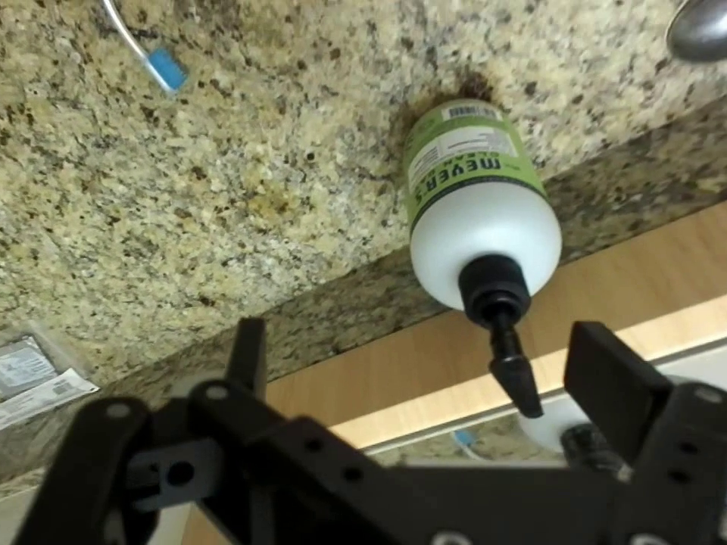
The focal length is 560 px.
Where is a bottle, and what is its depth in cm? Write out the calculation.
Location: (485, 232)
Endpoints: (413, 265), (559, 253)
Span in pixels = √((559 − 413)² + (265 − 253)²) = 146 px
Physical span ≈ 6.3 cm
Distance from the camera = focal length × physical span ÷ span in pixels = 560 × 6.3 ÷ 146 = 24.2 cm
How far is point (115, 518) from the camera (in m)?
0.08
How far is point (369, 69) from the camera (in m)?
0.32
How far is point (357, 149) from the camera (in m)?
0.35
